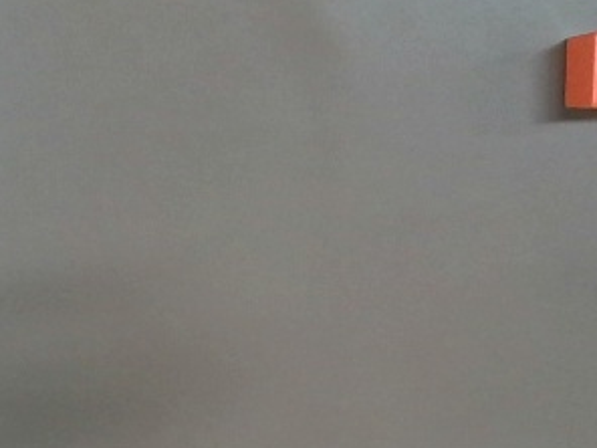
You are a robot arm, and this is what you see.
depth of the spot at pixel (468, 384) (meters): 0.593
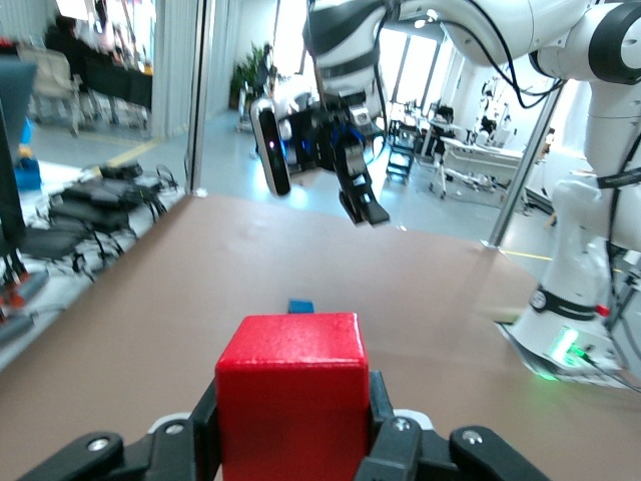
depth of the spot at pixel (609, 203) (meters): 0.725
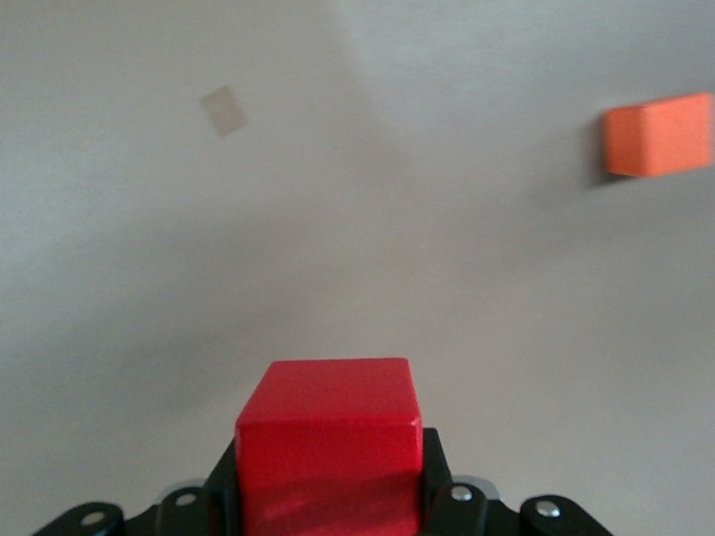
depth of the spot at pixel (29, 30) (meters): 0.310
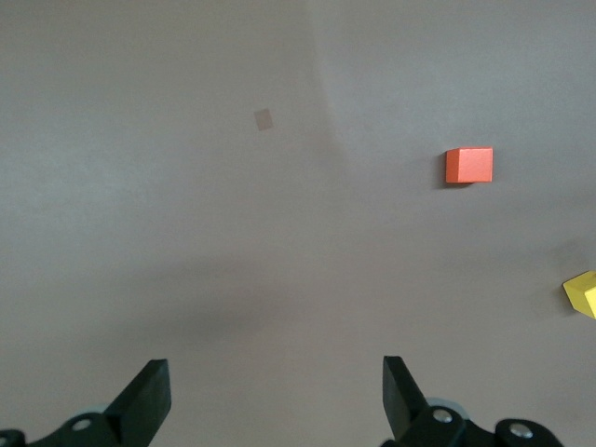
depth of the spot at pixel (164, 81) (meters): 0.546
